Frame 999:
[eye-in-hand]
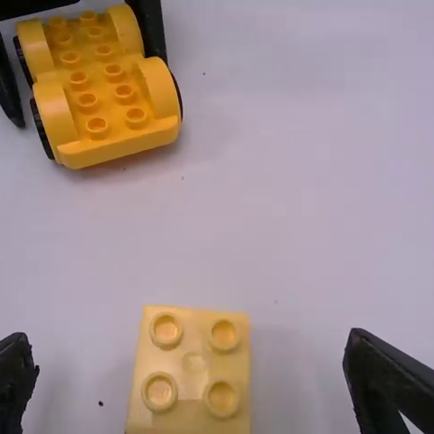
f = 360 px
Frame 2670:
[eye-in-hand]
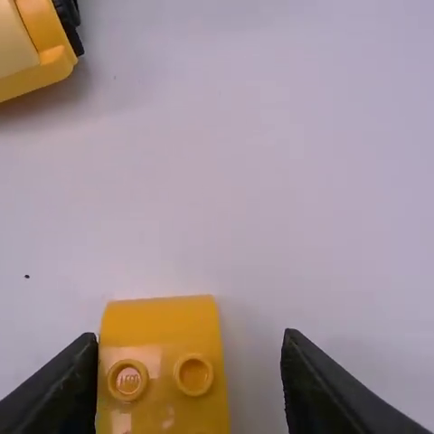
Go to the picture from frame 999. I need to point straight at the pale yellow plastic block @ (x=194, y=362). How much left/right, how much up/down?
right 0.2 cm, down 0.5 cm
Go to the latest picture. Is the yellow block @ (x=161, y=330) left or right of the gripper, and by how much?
left 0.8 cm
